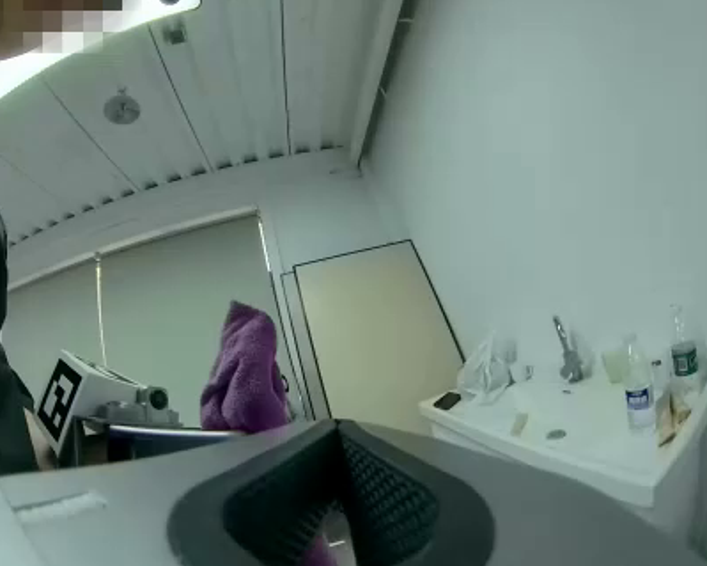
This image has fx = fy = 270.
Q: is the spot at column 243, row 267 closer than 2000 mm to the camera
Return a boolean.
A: false
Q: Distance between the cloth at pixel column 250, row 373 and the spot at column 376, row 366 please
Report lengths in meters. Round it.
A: 1.55 m
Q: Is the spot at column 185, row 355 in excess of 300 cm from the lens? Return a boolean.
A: false
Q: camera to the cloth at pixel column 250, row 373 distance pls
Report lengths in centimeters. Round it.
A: 15 cm
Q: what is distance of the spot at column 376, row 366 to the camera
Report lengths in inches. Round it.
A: 63 in
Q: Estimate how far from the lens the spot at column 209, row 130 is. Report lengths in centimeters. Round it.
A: 185 cm
